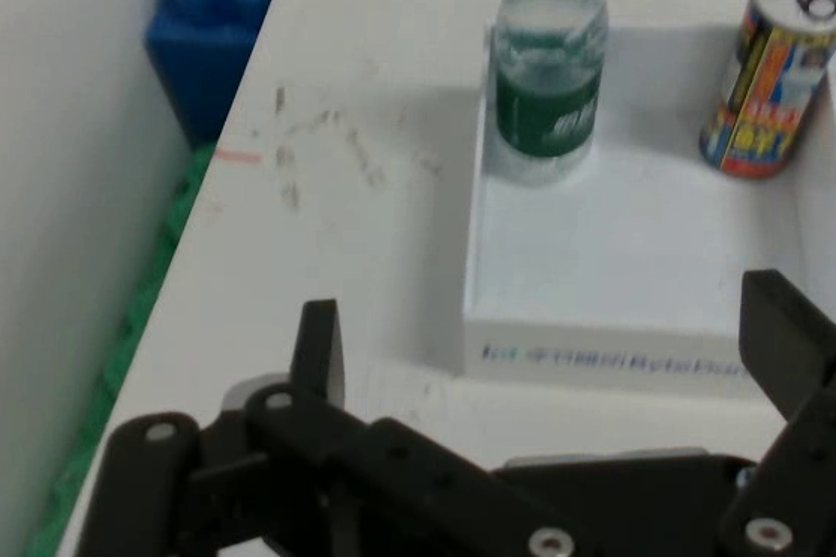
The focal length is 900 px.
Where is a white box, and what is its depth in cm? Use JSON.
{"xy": [631, 253], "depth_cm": 53.8}
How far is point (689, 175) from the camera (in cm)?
56.3
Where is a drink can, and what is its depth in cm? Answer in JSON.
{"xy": [781, 65], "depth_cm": 47.4}
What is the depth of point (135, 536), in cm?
10.7
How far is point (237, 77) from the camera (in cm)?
81.6
